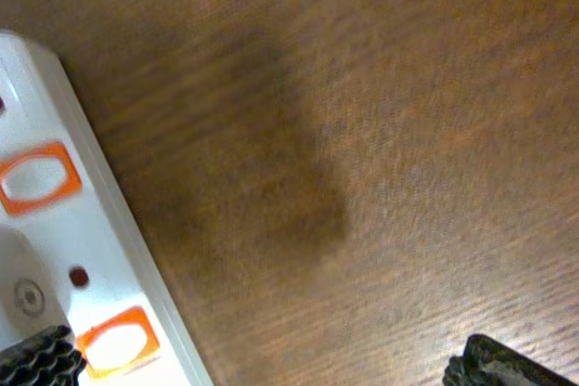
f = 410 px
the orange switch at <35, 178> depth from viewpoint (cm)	11.7
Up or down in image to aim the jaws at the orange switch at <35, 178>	up
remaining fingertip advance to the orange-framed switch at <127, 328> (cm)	2.2
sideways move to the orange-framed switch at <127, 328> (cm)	left: 4.2
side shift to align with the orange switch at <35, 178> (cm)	left: 6.8
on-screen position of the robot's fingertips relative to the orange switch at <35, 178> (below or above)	below
